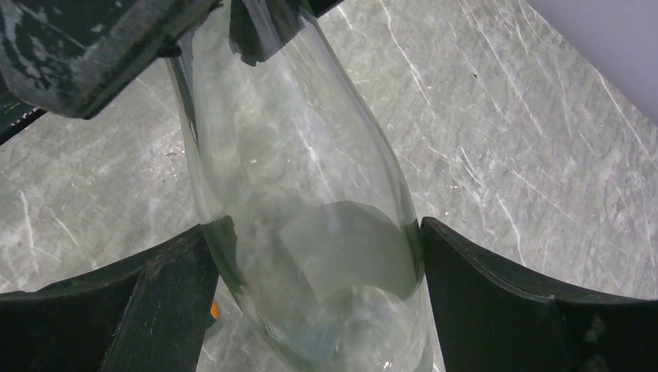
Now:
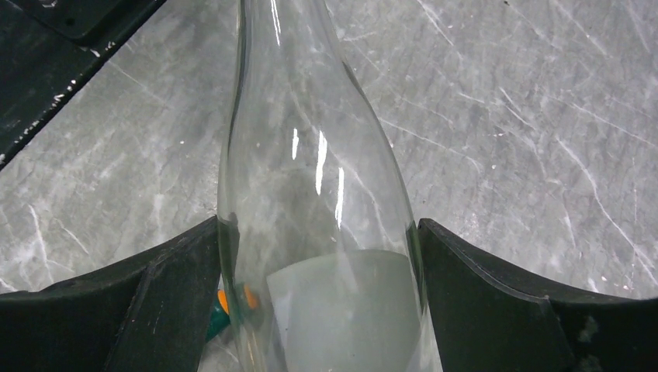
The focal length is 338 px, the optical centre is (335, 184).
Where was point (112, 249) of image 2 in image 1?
[103, 243]
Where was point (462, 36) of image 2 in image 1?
[438, 98]
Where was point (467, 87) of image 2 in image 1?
[435, 142]
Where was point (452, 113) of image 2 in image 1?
[421, 163]
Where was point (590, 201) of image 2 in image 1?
[514, 251]
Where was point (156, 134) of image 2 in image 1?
[158, 140]
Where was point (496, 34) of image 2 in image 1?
[464, 101]
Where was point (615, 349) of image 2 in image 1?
on the gripper
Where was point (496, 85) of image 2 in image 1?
[458, 145]
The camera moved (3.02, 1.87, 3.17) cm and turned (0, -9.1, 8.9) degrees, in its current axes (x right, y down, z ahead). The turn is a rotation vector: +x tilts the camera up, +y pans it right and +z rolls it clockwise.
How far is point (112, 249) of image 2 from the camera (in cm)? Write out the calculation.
Match in image 1: (103, 243)
Lens distortion: small
Without the rotation = (103, 243) rotated by (0, 9.1, -8.9) degrees = (185, 266)
Shift in x = 185 - 112 = 73 px
Pixels from centre = 185 - 335 = -150 px
Depth = (focal length * move right - pixels from centre * move ahead) / shift = (338 * 3.02 - (-150) * 3.17) / 73 = (1020.76 - (-475.5)) / 73 = 1496.26 / 73 = 20.5 cm
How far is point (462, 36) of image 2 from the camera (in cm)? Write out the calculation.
Match in image 1: (438, 98)
Lens distortion: small
Without the rotation = (438, 98) rotated by (0, 9.1, -8.9) degrees = (484, 73)
Shift in y = 73 - 36 = 37 px
Pixels from centre = 73 - 184 = -111 px
Depth = (focal length * move down - pixels from centre * move ahead) / shift = (338 * 1.87 - (-111) * 3.17) / 37 = (632.06 - (-351.87)) / 37 = 983.93 / 37 = 26.6 cm
